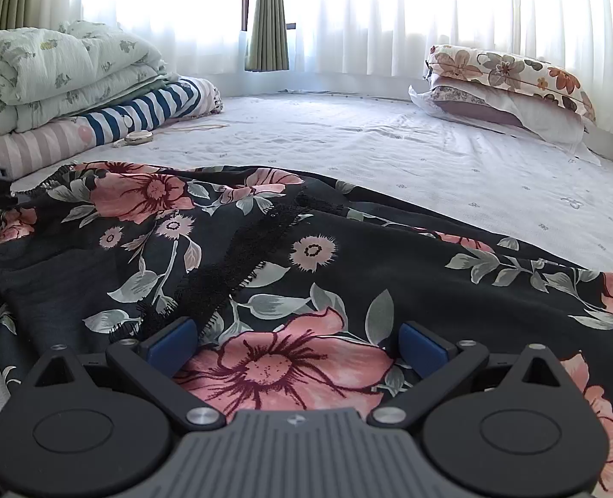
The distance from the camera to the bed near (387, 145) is 0.537 m.
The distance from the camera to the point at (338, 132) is 0.612 m.
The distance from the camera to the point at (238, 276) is 0.180 m.
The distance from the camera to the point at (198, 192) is 0.283 m.
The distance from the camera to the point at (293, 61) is 1.643 m.
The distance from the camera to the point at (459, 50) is 0.944 m.
